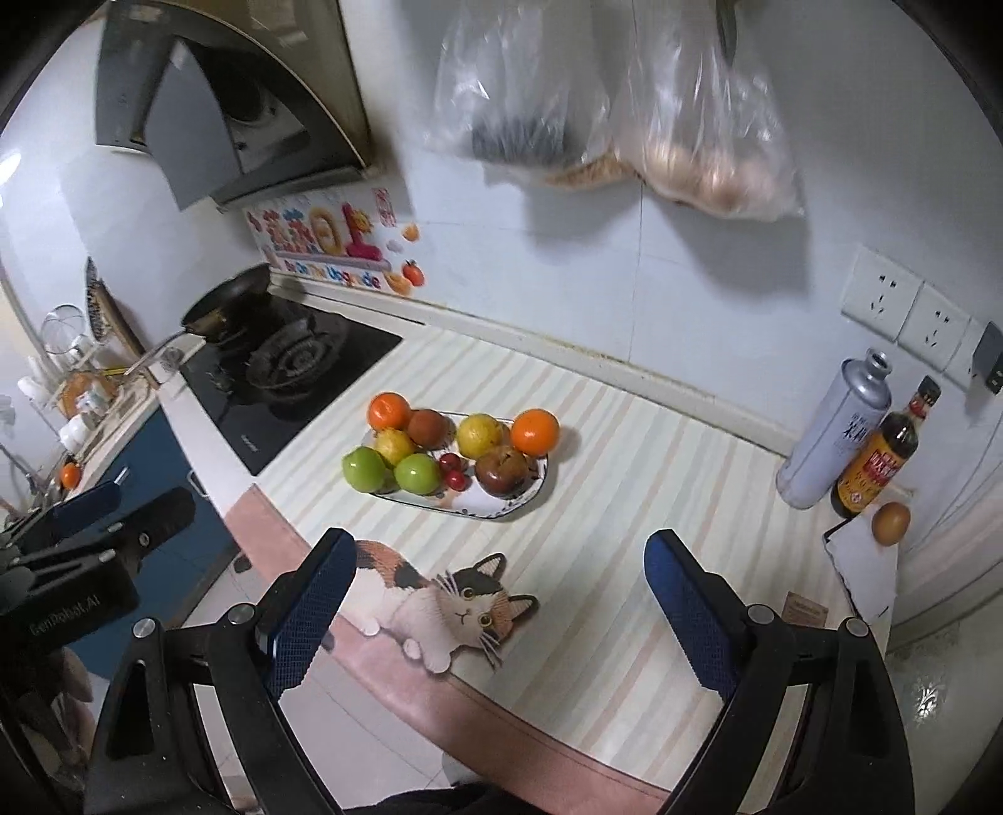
> Need the closer of the gas stove and the orange fruit at (534, 428) to the camera.
the orange fruit
> Before I pick it up, is the orange fruit at (534, 428) wider than 9.5 cm? Answer yes or no.
no
> What distance is the patterned oval plate from the camera at (centimetres)?
about 49.3 cm
> Give an estimate of the distance between the orange fruit at (534, 428) and the patterned oval plate at (471, 502). Report lengths in centimetres.
about 12.5 cm
